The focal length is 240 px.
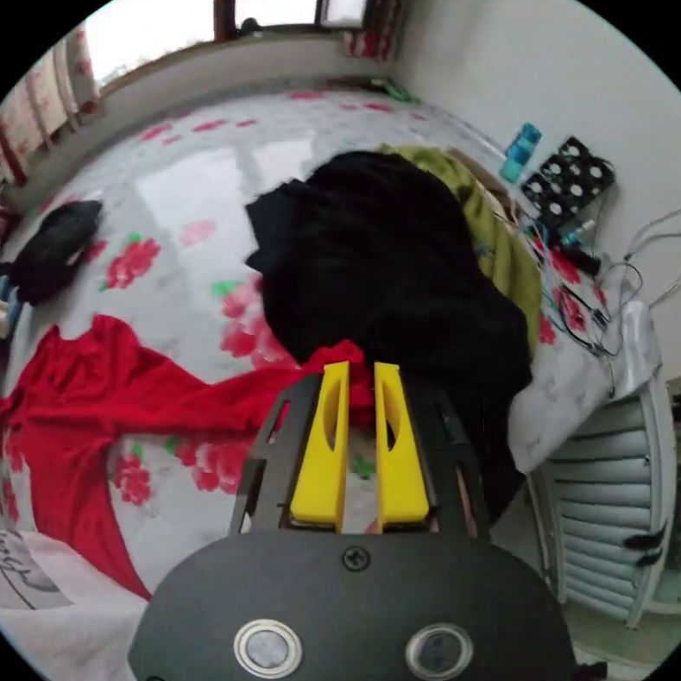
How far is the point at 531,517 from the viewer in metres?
0.907

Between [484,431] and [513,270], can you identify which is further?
[513,270]

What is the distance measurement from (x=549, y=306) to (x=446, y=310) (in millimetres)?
336

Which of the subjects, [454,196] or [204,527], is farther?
[454,196]

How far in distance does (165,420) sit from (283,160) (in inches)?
24.69

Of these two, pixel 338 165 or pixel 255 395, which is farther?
pixel 338 165

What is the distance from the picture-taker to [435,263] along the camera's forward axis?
0.353 m

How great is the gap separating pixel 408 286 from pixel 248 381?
250 mm

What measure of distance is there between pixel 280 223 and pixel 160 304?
0.239 m

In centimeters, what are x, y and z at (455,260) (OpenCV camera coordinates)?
(18.1, -13.2, 35.6)

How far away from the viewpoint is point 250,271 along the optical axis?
375 millimetres

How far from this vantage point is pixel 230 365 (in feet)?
1.015

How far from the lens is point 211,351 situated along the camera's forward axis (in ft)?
1.034

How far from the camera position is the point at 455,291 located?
33.3 centimetres

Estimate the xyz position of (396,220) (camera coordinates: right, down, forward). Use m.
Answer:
(0.087, -0.193, 0.362)

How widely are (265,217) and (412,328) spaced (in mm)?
332

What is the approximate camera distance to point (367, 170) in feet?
1.190

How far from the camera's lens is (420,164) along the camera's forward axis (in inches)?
16.76

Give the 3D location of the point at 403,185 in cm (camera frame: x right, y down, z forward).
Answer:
(10.0, -25.8, 35.3)

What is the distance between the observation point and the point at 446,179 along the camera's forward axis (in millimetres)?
405

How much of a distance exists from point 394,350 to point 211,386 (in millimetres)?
228
